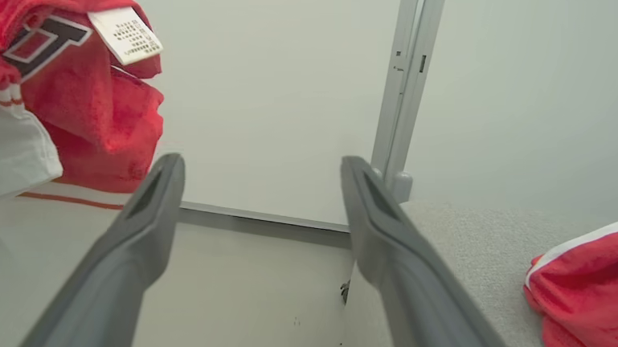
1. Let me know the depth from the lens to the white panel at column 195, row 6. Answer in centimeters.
78.2
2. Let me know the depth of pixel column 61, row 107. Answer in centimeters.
17.7
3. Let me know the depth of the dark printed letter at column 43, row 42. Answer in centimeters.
15.5
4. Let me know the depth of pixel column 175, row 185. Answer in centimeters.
9.7
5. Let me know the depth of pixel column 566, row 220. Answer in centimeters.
55.5
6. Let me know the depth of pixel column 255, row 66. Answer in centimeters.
83.5
